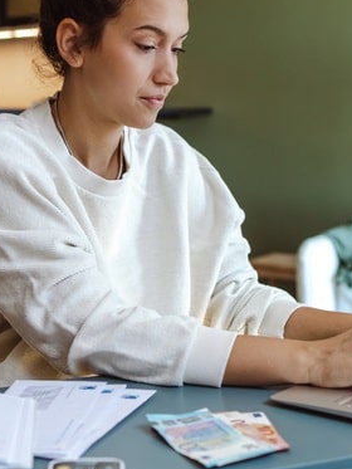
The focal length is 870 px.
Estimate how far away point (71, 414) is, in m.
0.956
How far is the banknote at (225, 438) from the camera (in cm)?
88.0
